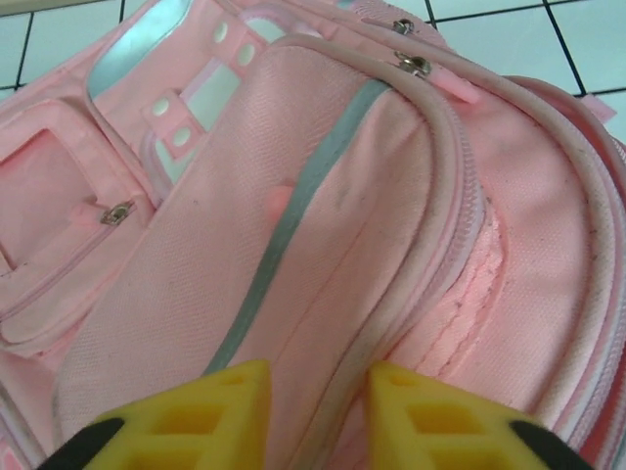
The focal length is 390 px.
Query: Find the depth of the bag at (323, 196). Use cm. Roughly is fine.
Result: Around 12 centimetres.
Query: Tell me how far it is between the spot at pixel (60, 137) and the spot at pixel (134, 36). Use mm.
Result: About 87 millimetres apart.
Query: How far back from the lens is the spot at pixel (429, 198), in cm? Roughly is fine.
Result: I'd say 9 centimetres.
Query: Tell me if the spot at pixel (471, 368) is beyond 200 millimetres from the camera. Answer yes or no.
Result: no
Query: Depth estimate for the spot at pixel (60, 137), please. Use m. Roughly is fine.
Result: The spot at pixel (60, 137) sits about 0.26 metres away.
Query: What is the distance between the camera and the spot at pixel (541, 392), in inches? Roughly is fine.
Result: That's 4 inches.
